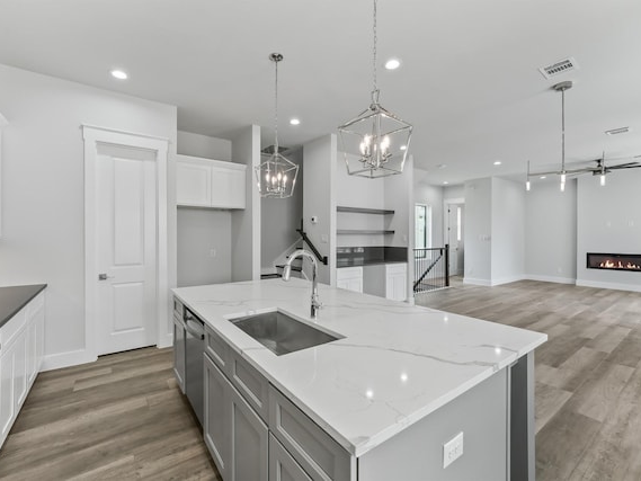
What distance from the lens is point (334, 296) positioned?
2.38 meters

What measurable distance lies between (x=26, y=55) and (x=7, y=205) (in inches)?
54.1

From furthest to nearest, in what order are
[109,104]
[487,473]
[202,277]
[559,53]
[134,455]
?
[202,277], [109,104], [559,53], [134,455], [487,473]

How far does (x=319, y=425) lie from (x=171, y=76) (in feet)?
11.3

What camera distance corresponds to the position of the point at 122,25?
2.33m

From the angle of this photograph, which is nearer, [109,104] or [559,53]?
[559,53]

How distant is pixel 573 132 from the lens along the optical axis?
479cm

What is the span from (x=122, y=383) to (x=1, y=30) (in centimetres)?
309

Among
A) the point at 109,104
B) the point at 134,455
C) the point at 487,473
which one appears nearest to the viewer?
the point at 487,473

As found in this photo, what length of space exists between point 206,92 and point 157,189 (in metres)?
1.27

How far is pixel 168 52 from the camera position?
2.68 meters

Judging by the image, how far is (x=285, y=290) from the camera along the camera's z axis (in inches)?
104

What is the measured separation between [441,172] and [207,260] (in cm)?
607

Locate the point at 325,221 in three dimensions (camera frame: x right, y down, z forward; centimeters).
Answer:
(7, -31, 501)

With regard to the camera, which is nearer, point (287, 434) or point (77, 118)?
point (287, 434)

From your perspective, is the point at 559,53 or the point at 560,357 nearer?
the point at 559,53

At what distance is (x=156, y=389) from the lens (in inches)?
107

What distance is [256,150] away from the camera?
4462 millimetres

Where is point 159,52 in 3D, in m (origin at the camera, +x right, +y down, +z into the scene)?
(-1.42, -1.65, 2.68)

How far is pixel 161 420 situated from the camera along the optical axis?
228 centimetres

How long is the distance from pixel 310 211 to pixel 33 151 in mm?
3559

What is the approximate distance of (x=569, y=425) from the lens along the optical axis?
2.33 meters

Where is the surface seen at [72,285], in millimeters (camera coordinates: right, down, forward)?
(-2599, 471, 3166)
